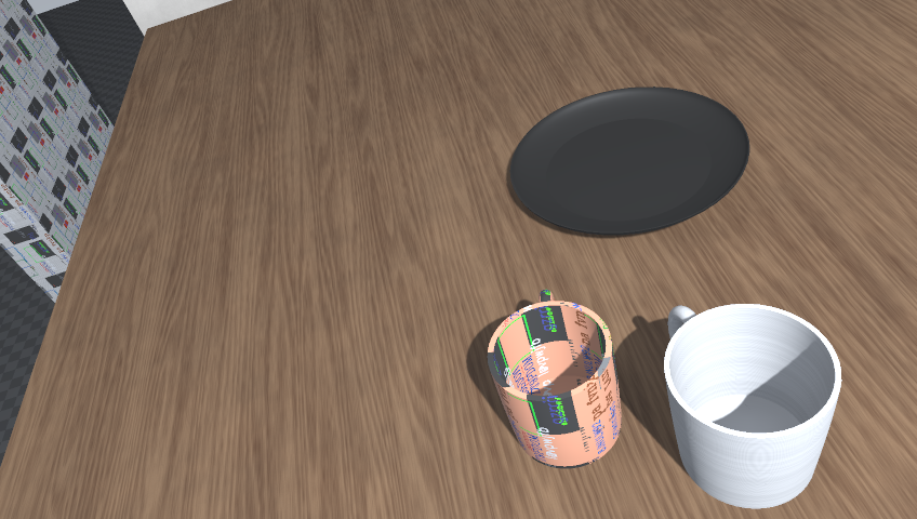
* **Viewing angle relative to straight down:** 48°
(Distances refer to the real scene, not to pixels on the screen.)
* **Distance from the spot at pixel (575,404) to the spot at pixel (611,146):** 36.4 centimetres
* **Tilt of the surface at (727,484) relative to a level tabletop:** 86°
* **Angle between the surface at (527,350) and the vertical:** 1°
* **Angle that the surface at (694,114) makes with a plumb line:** 69°
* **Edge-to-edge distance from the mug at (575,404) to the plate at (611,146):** 10.9 centimetres
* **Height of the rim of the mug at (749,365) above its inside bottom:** 8.7 centimetres
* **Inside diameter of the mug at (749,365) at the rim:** 8.8 centimetres
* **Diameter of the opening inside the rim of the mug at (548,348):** 7.3 centimetres
